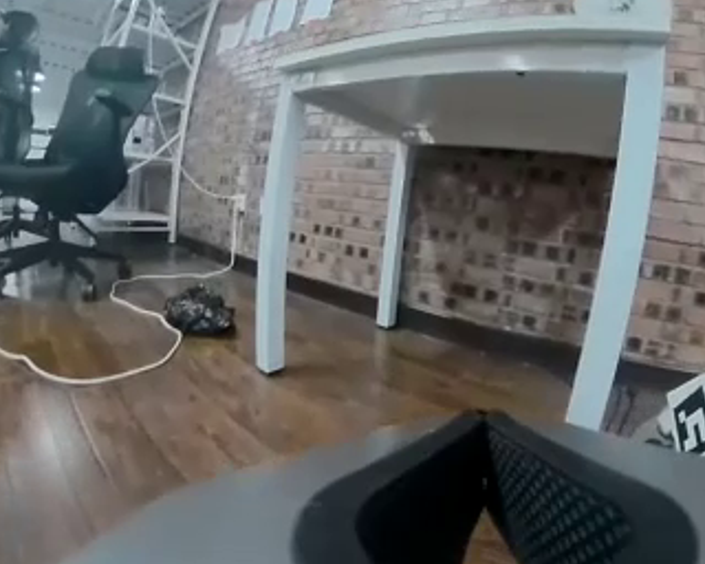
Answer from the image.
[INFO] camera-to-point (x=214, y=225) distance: 215 cm.
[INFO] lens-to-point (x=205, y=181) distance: 222 cm.
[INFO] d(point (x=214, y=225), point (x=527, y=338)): 193 cm.
